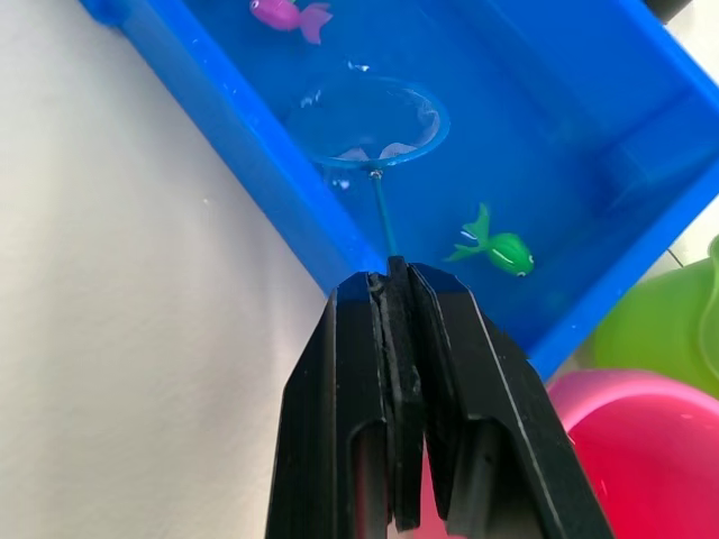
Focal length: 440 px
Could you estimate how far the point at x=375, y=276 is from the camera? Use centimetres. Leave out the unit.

8.8

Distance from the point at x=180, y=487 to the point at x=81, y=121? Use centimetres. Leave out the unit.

16.8

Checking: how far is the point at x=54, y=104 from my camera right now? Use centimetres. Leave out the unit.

20.1

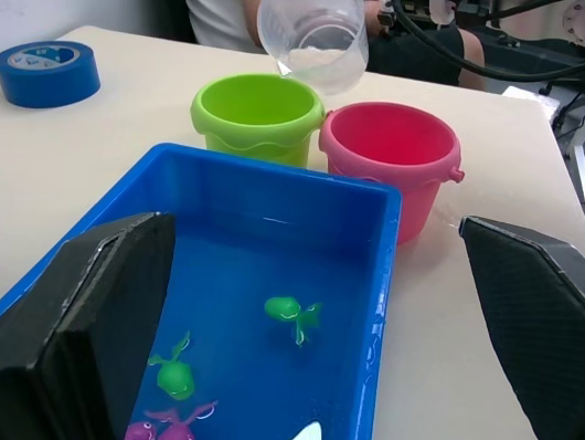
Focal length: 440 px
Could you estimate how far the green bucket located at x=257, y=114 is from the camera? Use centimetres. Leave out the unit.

43.5

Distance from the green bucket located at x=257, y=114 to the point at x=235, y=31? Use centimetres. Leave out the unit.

57.4

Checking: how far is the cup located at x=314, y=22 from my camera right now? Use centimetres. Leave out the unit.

40.7

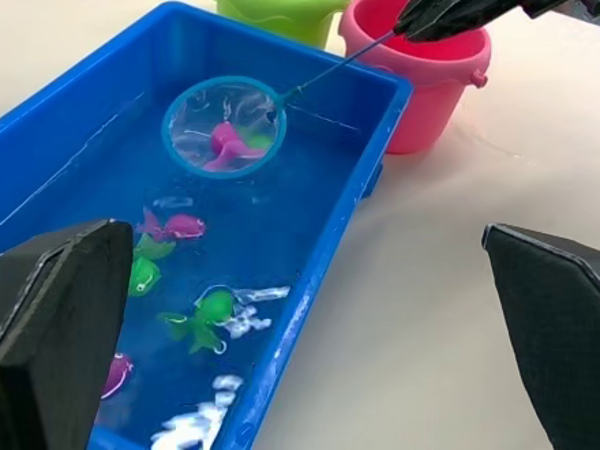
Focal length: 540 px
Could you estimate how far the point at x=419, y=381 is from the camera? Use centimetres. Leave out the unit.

29.8

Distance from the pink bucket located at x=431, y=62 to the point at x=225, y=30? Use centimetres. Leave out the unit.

14.7

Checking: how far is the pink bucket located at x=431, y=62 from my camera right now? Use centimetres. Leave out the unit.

34.9

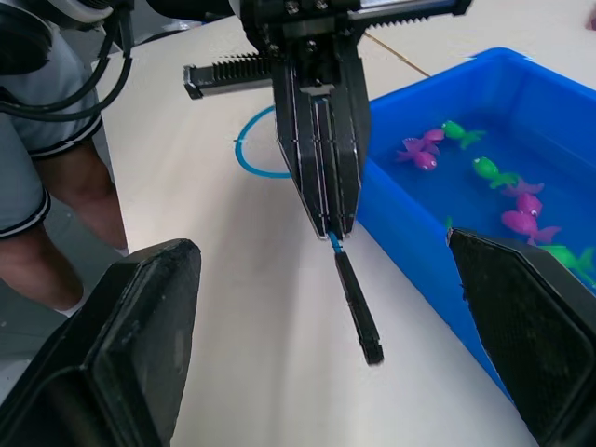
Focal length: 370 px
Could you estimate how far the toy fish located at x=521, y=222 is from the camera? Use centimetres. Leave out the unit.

25.3

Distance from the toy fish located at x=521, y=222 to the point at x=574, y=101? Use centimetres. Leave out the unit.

11.8

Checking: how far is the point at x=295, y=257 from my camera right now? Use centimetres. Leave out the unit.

29.8

